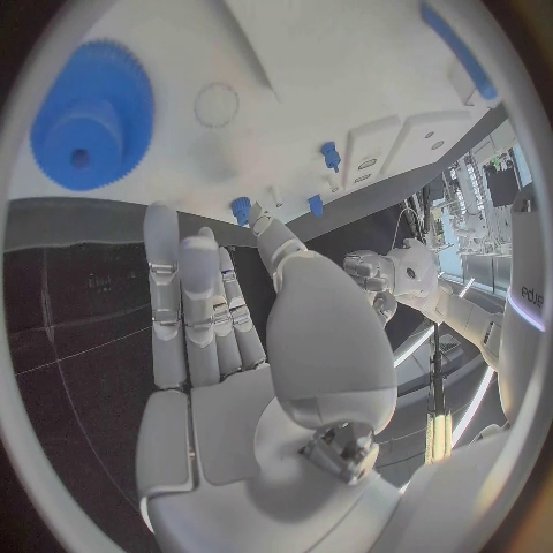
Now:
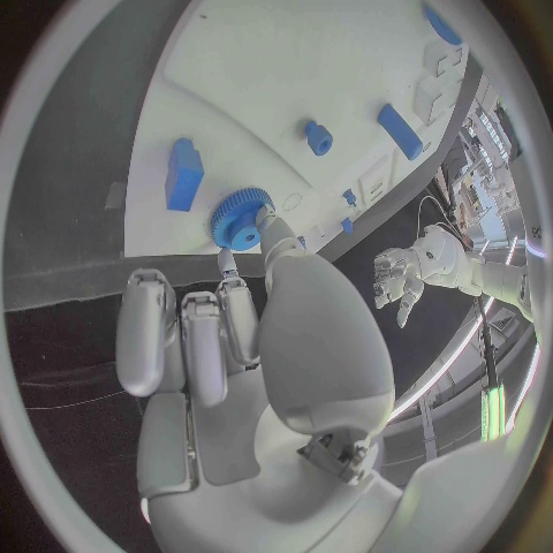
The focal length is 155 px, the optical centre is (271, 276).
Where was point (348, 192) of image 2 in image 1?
[330, 147]
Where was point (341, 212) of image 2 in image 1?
[312, 181]
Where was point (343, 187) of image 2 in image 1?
[325, 135]
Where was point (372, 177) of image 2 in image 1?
[369, 141]
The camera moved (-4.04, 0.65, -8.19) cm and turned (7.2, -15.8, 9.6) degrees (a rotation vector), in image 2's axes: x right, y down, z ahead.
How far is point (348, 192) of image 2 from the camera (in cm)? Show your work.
Same point in image 1: (330, 147)
Lens distortion: too large to triangulate
Depth ≈ 19.0 cm
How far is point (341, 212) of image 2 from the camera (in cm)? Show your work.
Same point in image 1: (312, 181)
Lens distortion: too large to triangulate
Depth ≈ 25.2 cm
